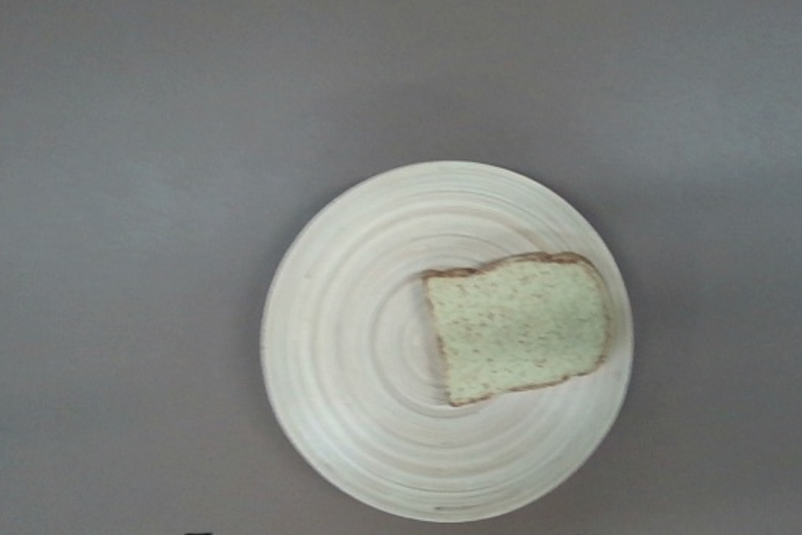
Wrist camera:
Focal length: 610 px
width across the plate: 30.5 cm
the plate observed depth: 51.6 cm
